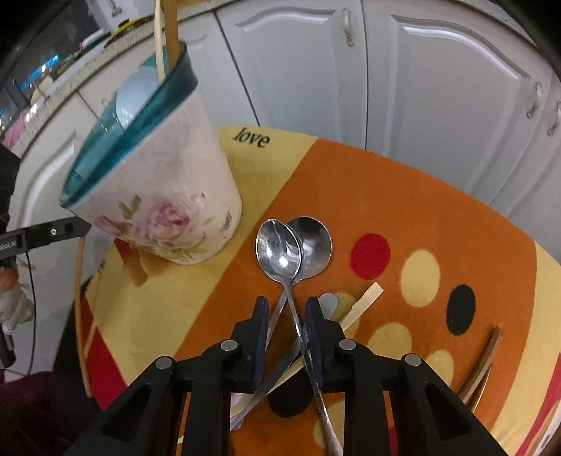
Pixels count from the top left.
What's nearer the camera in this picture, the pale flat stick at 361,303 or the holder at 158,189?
the holder
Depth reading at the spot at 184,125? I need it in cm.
8.5 cm
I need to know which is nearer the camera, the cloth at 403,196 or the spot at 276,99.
the cloth at 403,196
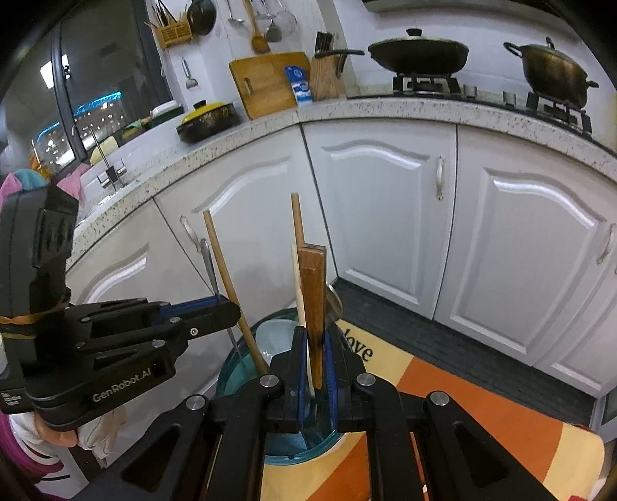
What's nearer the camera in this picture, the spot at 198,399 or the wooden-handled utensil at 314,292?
the spot at 198,399
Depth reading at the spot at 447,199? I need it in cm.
47.3 cm
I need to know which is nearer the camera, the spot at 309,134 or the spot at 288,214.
the spot at 309,134
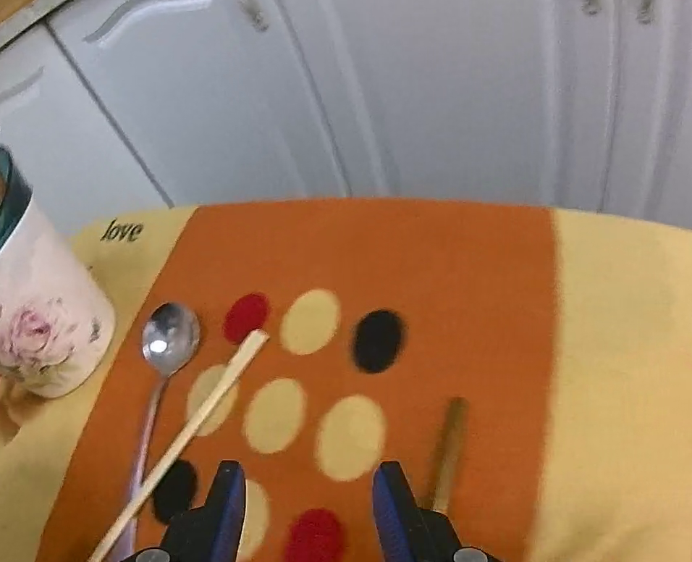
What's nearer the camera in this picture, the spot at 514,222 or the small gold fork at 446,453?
the small gold fork at 446,453
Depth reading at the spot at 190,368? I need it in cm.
24.3 cm
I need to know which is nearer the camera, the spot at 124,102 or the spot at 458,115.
the spot at 458,115
